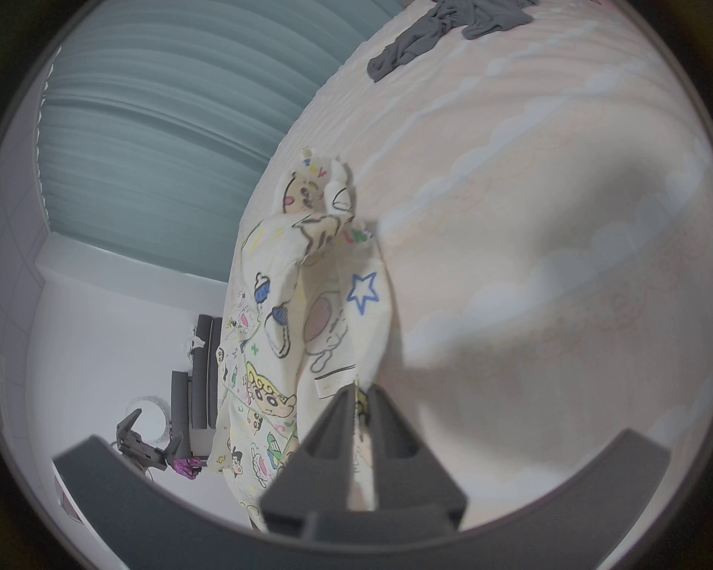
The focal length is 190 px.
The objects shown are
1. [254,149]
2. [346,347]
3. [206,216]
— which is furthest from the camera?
[206,216]

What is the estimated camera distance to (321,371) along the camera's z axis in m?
0.099

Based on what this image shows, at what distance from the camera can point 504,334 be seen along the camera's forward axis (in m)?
0.061

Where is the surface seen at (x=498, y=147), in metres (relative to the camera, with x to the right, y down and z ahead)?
(0.076, -0.073, 0.073)

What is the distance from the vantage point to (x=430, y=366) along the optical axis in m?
0.081

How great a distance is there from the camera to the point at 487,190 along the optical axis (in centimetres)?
7.7

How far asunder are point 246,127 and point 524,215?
57.63 inches

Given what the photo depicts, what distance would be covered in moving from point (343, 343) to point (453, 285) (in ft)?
0.206

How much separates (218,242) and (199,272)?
62.2cm

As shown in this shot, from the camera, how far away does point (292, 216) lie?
0.110m

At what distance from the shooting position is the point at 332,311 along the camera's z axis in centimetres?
10.7

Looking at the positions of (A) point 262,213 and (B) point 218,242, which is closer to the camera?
(A) point 262,213

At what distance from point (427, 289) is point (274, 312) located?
0.247 feet

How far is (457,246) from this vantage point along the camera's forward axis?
8.4cm

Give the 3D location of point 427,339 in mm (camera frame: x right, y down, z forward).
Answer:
(34, 25, 85)

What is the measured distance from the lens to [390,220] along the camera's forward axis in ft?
0.400

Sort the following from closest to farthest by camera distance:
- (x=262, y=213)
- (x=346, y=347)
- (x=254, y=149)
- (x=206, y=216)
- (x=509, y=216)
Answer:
1. (x=509, y=216)
2. (x=346, y=347)
3. (x=262, y=213)
4. (x=254, y=149)
5. (x=206, y=216)

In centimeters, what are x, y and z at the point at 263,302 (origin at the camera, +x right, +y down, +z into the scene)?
(-4.9, 0.9, 9.4)

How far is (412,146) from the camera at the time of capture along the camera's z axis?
0.403 ft

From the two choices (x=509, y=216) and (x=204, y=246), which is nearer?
(x=509, y=216)

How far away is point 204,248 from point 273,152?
49.16 inches

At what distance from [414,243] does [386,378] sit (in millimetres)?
75
